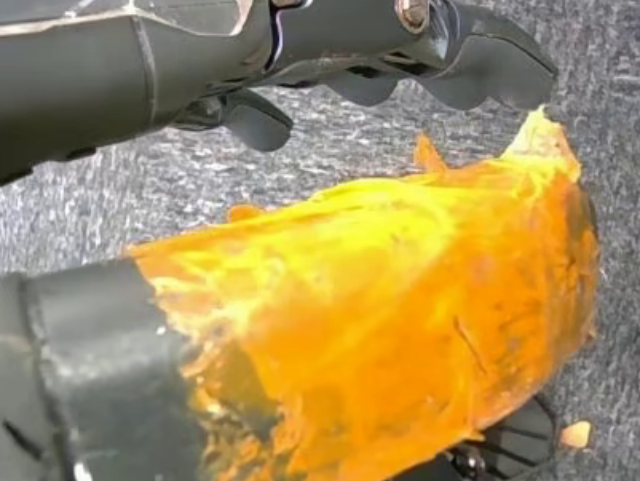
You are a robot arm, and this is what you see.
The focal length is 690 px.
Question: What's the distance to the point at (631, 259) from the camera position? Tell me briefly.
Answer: 59.9 cm from the camera.

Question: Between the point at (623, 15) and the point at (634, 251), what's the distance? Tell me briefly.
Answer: Around 21.5 cm, point to point.

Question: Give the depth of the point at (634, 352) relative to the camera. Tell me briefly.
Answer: Roughly 59.4 cm.

